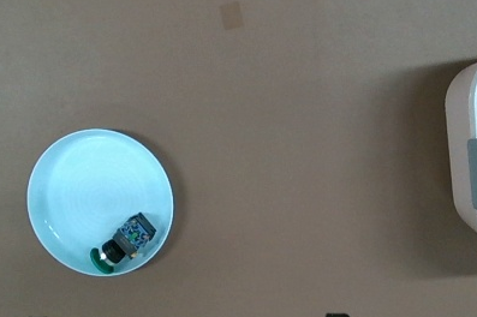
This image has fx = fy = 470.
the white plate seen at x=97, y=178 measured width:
18.5 cm
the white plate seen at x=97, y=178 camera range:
58.7 cm
